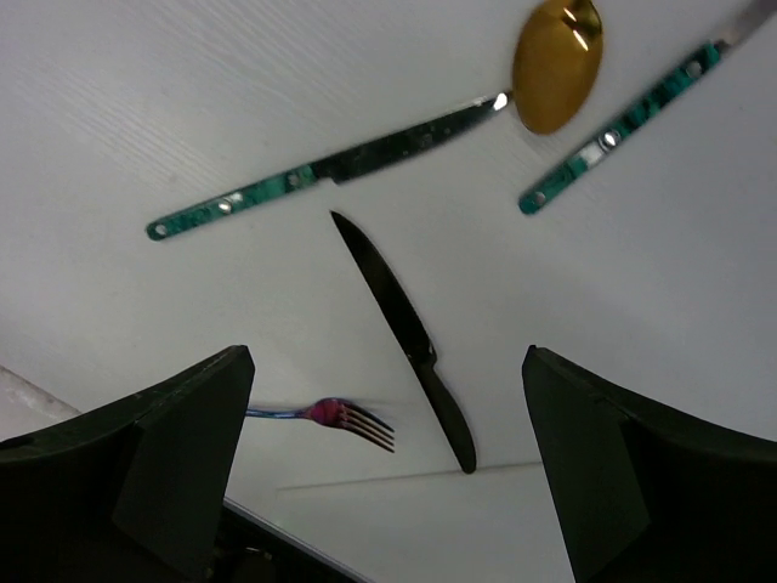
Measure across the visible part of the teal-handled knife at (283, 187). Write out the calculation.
Actual size ≈ 22.6 cm
Opposite edges: (149, 236), (505, 107)
Size in the image = sqrt((505 - 149)^2 + (236 - 107)^2) = 379 px
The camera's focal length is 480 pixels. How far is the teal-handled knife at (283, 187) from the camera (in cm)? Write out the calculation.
Distance = focal length * actual size / size in the image = 480 * 22.6 / 379 = 28.6 cm
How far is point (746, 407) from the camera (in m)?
0.31
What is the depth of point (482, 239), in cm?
28.3
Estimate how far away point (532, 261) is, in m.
0.28
